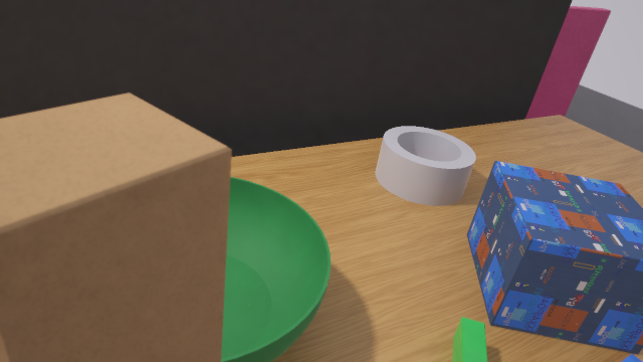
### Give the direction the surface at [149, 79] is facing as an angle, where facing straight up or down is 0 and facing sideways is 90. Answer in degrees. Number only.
90

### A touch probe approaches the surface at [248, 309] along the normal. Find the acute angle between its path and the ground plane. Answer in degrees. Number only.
90

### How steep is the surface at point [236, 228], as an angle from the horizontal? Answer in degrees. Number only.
45

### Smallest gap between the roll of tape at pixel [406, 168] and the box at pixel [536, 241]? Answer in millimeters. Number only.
54

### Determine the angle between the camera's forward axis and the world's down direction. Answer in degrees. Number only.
60

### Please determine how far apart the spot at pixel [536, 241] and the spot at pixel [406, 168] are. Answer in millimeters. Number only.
196

